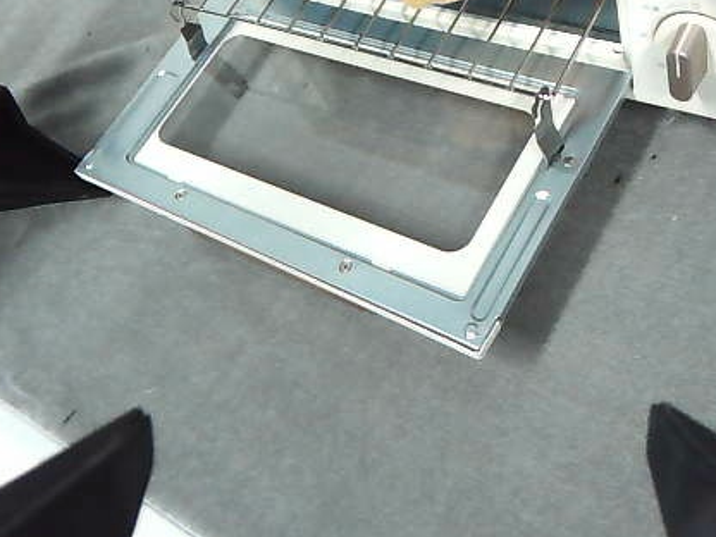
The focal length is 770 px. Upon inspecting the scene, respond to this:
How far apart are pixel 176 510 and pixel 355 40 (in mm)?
278

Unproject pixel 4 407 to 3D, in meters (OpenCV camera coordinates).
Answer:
(-0.208, 0.081, 0.474)

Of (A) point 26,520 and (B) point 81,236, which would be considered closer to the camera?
(A) point 26,520

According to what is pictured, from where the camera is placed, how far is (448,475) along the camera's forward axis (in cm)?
36.1

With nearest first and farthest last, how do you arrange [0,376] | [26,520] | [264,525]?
[26,520]
[264,525]
[0,376]

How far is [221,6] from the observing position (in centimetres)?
53.0

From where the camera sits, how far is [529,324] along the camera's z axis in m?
0.380

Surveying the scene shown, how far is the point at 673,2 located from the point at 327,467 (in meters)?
0.262

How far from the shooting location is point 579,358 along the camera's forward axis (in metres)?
0.363

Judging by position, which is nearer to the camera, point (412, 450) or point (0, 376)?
point (412, 450)

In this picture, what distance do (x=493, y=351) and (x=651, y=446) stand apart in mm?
264

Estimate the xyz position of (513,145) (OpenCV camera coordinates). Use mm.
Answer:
(88, -69, 430)

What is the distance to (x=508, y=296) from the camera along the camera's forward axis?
0.343m

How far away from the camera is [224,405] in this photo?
1.379 feet

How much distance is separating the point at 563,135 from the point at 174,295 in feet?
0.796

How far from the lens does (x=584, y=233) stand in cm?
39.1

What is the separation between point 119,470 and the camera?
0.367 feet

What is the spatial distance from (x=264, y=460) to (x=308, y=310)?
0.082 metres

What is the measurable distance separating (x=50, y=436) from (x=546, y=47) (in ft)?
1.135

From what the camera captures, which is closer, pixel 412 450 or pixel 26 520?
pixel 26 520

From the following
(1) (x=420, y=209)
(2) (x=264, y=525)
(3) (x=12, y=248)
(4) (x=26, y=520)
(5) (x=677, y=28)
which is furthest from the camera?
(3) (x=12, y=248)

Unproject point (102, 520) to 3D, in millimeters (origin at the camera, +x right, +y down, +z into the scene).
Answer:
(-34, 34, 107)

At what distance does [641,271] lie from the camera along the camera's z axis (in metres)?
0.371
